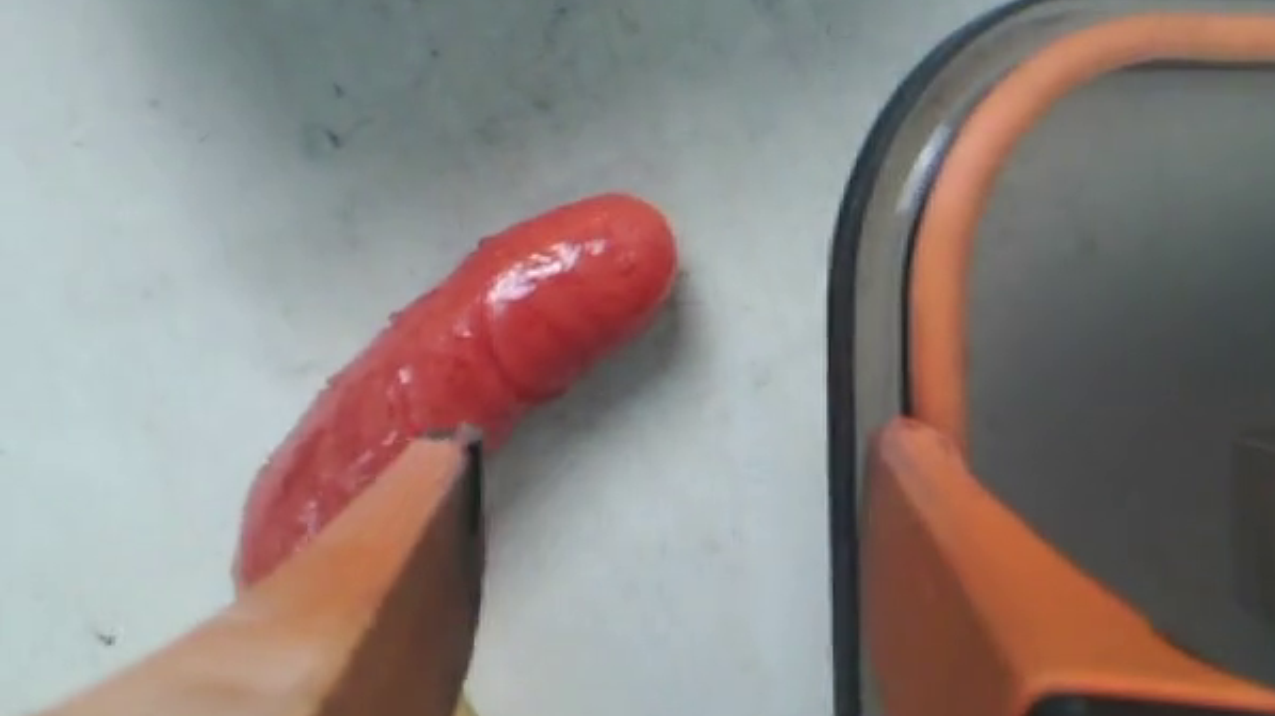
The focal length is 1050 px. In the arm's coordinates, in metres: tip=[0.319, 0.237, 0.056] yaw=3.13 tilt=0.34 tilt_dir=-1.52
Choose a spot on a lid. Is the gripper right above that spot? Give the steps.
Lid: pixel (1132, 358)
Spot straight below the gripper: (678, 394)
Gap right in the picture ≈ 0.080 m
Gap up in the picture ≈ 0.009 m
Picture right, in the arm's axes = (cos(yaw), sin(yaw)) = (cos(3.13), sin(3.13)) = (-1.000, 0.012)
Picture up, in the arm's axes = (-sin(yaw), cos(yaw)) = (-0.012, -1.000)
Move = gap right × picture right + gap up × picture up = 0.080 × (-1.000, 0.012) + 0.009 × (-0.012, -1.000) = (-0.080, -0.008) m
New position = tip + move = (0.319, 0.237) + (-0.080, -0.008) = (0.239, 0.229) m
Length of the move = √((-0.080)² + (-0.008)²) = 0.080 m
Lined up (within 0.02 m)? 0.080 ≥ 0.02, so no
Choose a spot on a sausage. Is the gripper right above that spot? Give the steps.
Sausage: pixel (460, 377)
Spot straight below the gripper: (678, 394)
Gap right in the picture ≈ -0.034 m
Gap up in the picture ≈ 0.006 m
Picture right, in the arm's axes = (cos(yaw), sin(yaw)) = (cos(3.13), sin(3.13)) = (-1.000, 0.012)
Picture up, in the arm's axes = (-sin(yaw), cos(yaw)) = (-0.012, -1.000)
Move = gap right × picture right + gap up × picture up = -0.034 × (-1.000, 0.012) + 0.006 × (-0.012, -1.000) = (0.034, -0.006) m
New position = tip + move = (0.319, 0.237) + (0.034, -0.006) = (0.353, 0.231) m
Length of the move = √(0.034² + (-0.006)²) = 0.035 m
Lined up (within 0.02 m)? 0.035 ≥ 0.02, so no
